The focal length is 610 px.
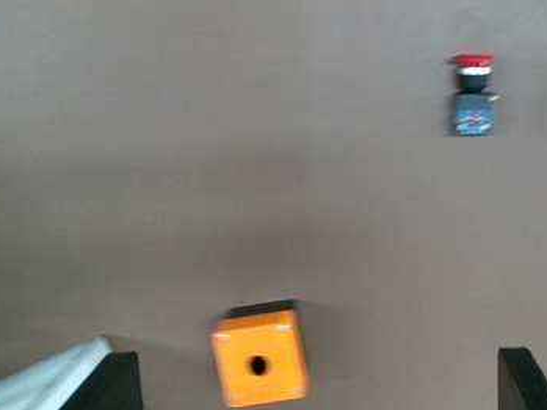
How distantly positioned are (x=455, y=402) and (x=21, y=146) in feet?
1.739

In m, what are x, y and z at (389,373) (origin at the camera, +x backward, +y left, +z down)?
(-0.655, -0.125, 0.179)

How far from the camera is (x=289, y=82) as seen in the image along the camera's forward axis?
60.5 cm

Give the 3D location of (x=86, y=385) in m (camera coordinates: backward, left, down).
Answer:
(-0.149, 0.041, 0.040)

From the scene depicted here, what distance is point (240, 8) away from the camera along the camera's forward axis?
0.597 meters

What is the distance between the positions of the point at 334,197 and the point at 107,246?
0.245 metres

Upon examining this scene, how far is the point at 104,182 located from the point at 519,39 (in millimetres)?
447

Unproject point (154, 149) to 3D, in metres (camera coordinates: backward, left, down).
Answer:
(-0.642, 0.120, -0.058)

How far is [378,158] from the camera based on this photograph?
60.7 centimetres

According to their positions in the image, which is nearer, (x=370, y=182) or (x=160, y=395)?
(x=370, y=182)

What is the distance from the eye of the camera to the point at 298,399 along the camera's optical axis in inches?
26.70

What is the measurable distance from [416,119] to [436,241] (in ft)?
0.420

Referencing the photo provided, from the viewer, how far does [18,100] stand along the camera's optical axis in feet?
2.146

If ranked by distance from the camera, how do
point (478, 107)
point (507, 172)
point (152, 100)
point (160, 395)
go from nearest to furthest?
point (478, 107) → point (507, 172) → point (152, 100) → point (160, 395)

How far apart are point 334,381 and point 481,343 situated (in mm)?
162

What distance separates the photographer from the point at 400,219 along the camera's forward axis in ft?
2.024

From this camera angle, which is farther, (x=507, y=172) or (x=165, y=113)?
(x=165, y=113)

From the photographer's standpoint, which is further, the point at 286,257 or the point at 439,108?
the point at 286,257

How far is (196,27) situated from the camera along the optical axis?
60.8 cm

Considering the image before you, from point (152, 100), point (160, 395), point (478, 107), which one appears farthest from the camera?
point (160, 395)

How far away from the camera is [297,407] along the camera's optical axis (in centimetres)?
68.1

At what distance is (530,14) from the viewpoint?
55.1 cm

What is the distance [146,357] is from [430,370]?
0.304 metres
